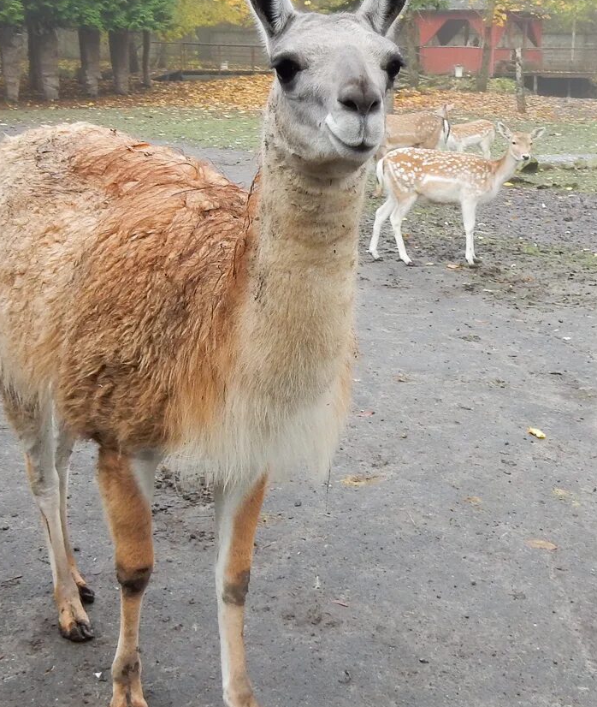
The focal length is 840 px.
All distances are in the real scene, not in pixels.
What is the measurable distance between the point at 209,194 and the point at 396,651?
194 centimetres

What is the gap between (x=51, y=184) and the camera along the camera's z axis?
11.0 ft

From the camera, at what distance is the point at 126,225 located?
2.96m

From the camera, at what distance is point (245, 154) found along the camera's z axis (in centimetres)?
1580

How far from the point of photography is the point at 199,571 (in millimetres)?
3858

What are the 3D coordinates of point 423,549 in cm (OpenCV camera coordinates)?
(60, 93, 407)

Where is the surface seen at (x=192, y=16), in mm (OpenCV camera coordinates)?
(-3953, -12594, 30562)

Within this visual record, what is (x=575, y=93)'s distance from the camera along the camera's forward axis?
3744 cm

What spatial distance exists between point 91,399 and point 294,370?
0.76 m

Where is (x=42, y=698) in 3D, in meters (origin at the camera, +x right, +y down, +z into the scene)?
(-0.93, 1.24, 3.10)

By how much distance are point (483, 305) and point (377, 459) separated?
3.43 m

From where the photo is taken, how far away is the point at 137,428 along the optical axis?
2721 mm

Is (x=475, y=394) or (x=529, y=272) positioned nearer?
(x=475, y=394)

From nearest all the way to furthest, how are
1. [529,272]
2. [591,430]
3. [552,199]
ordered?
[591,430] < [529,272] < [552,199]

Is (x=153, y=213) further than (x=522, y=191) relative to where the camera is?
No

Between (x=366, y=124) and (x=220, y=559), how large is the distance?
1.66 metres

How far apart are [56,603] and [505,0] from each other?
3544cm

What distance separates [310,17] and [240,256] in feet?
2.41

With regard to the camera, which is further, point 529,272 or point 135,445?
point 529,272

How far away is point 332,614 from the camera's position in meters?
3.61

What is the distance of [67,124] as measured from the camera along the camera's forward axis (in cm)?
403

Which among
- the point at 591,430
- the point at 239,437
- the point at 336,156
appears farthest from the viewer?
the point at 591,430

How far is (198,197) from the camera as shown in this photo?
3094 mm
